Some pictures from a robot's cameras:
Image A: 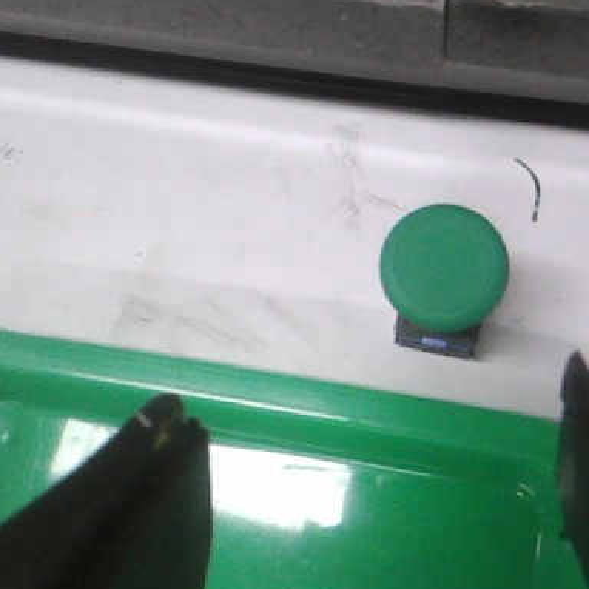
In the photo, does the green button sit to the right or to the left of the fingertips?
Right.
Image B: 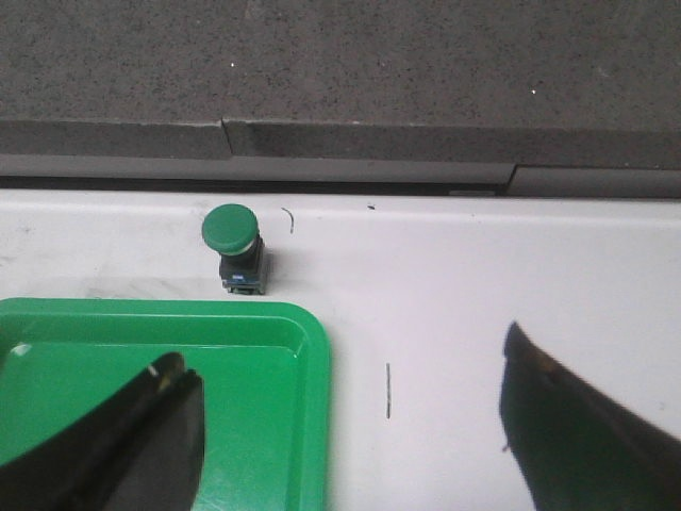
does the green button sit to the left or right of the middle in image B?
Left.
